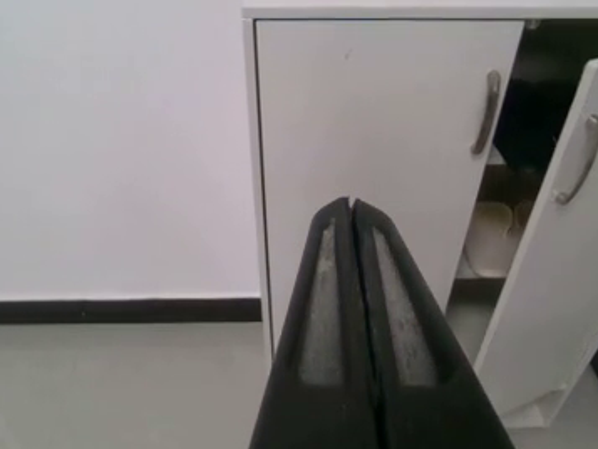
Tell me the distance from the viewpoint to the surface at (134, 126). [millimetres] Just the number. 921
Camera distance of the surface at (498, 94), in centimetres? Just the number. 55.5
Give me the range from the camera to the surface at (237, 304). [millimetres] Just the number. 1228
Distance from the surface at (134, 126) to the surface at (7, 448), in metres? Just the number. 0.668
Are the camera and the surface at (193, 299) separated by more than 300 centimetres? no
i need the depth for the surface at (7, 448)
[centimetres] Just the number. 104.4
